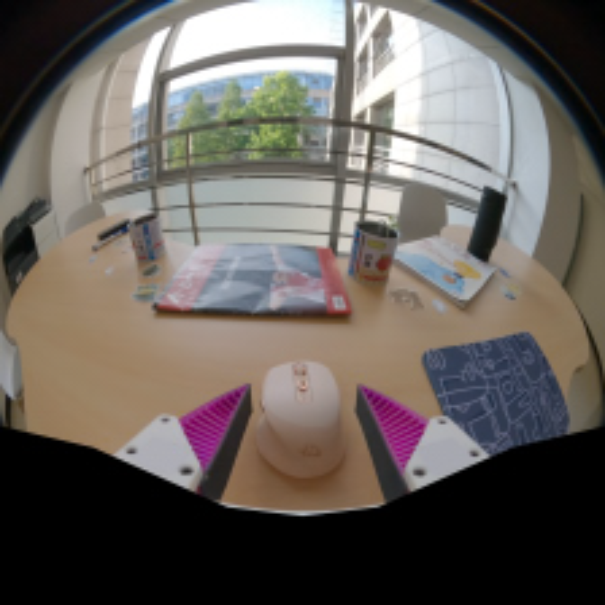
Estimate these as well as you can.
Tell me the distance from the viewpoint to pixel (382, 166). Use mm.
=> Pixel (382, 166) sits about 1457 mm away.
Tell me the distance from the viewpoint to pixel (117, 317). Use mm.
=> Pixel (117, 317) sits about 277 mm away.
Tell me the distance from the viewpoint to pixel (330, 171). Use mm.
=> Pixel (330, 171) sits about 1512 mm away.
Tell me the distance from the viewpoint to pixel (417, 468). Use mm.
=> Pixel (417, 468) sits about 63 mm away.
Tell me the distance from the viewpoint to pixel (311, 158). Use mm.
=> Pixel (311, 158) sits about 1460 mm away.
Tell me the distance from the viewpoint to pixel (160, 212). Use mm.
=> Pixel (160, 212) sits about 1699 mm away.
